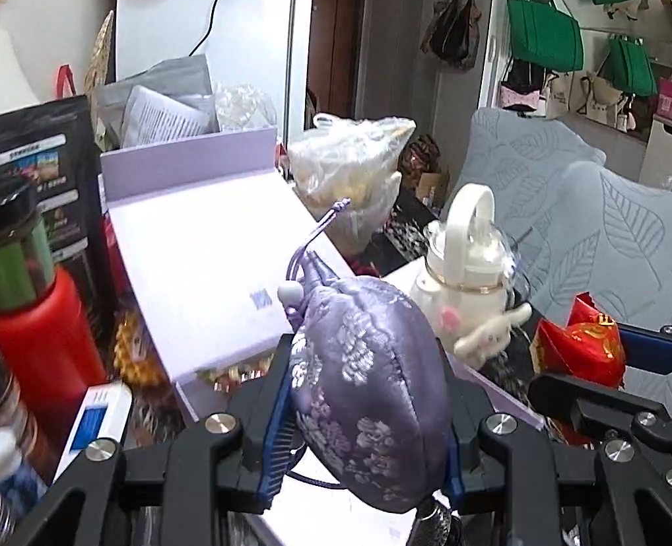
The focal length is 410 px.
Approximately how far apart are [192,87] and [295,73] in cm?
50.5

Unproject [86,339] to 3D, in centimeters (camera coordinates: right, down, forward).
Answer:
(-20.1, 5.6, 27.9)

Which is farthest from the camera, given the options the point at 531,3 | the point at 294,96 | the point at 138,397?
the point at 531,3

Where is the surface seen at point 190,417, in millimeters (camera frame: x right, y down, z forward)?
(-116, 116, 293)

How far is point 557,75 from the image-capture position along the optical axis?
167.8 centimetres

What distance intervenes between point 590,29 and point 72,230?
2.575 metres

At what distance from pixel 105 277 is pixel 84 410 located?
16.5 cm

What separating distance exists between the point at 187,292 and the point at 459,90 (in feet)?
7.226

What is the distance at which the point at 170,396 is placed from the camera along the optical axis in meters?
0.354

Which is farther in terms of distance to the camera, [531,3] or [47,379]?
[531,3]

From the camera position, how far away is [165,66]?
1.657ft

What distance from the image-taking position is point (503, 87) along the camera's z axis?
1.721 meters

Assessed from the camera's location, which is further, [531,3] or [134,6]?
[531,3]

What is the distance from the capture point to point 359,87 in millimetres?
3706

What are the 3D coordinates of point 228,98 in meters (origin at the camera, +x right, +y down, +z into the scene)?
(-0.209, -0.327, 0.702)

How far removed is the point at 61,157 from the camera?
301 millimetres

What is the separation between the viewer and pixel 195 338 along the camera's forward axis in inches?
13.35

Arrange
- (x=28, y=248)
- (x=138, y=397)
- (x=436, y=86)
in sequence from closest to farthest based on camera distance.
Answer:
1. (x=28, y=248)
2. (x=138, y=397)
3. (x=436, y=86)

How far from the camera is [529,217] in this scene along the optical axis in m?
0.806

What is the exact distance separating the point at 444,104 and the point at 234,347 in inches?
93.95

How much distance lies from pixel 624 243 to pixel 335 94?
12.152ft

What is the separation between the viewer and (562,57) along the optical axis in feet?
4.967

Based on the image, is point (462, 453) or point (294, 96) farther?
point (294, 96)
